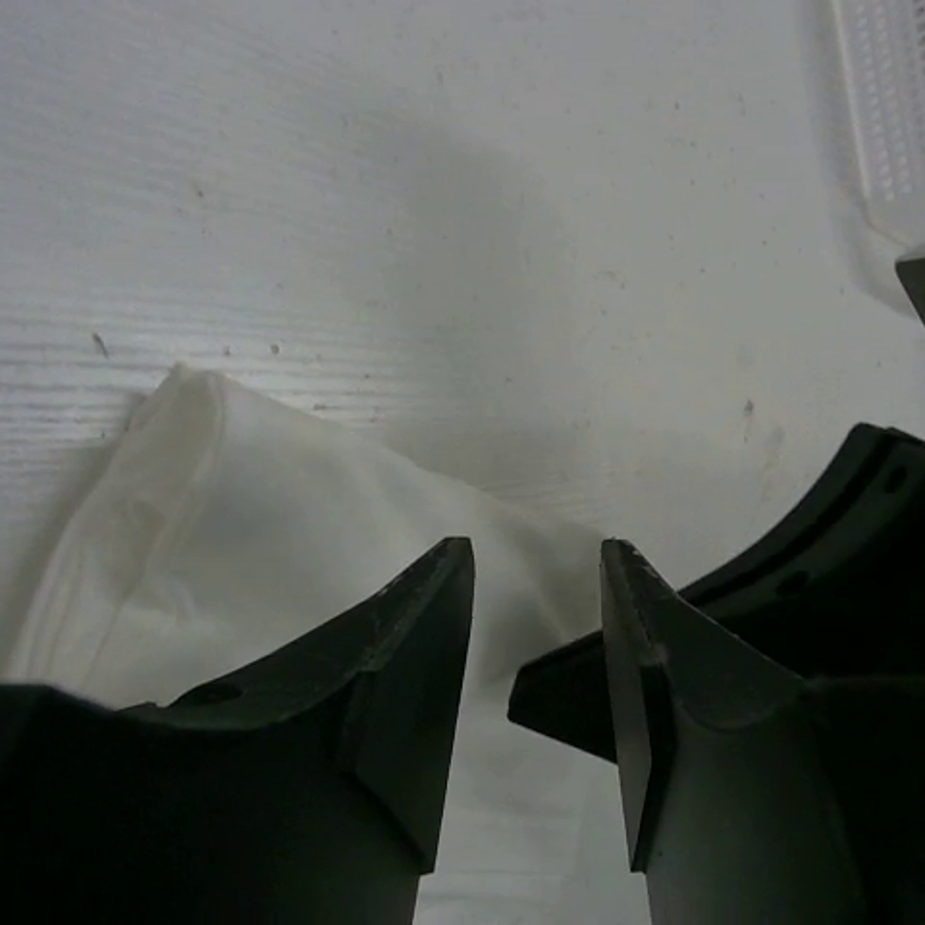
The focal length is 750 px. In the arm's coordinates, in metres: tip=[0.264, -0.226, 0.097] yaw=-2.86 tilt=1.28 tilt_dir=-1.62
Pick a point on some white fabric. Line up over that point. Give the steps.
White fabric: pixel (243, 519)
Where the gripper would land: (325, 585)
Offset right in the image ≈ -0.025 m
Offset up in the image ≈ 0.015 m
Image right, in the arm's axes = (cos(yaw), sin(yaw)) = (cos(-2.86), sin(-2.86)) = (-0.961, -0.278)
Image up, in the arm's axes = (-sin(yaw), cos(yaw)) = (0.278, -0.961)
Move = offset right · image right + offset up · image up = -0.025 · (-0.961, -0.278) + 0.015 · (0.278, -0.961) = (0.028, -0.007) m
Goal = tip + move = (0.264, -0.226) + (0.028, -0.007) = (0.292, -0.233) m
Distance to move = √(0.028² + (-0.007)²) = 0.029 m
Lined up before the move (within 0.02 m)? 0.029 ≥ 0.02, so no
